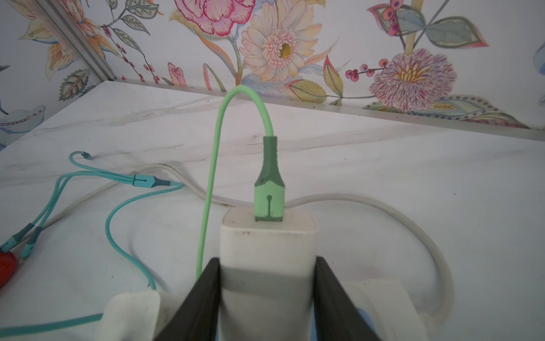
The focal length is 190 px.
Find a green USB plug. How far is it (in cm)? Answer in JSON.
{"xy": [269, 191], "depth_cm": 7.9}
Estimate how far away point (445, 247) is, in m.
0.162
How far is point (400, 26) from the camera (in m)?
0.220
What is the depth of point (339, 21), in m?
0.240
